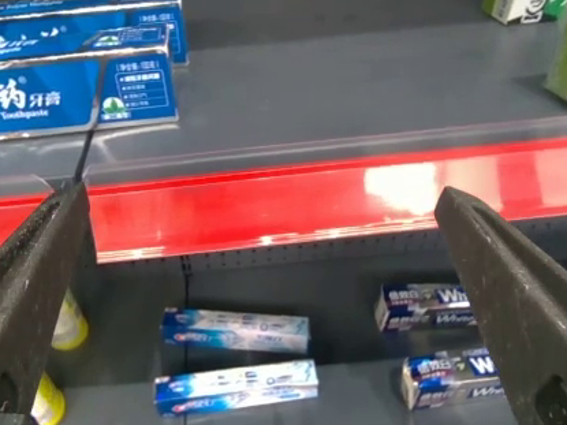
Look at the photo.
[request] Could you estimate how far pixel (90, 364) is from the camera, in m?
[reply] 0.587
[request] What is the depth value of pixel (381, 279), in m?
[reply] 0.695
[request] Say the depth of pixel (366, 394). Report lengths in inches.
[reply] 22.6
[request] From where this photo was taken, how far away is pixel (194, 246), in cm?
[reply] 23.7
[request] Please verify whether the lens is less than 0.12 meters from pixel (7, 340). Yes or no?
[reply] yes
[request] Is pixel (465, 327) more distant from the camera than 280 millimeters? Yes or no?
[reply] yes
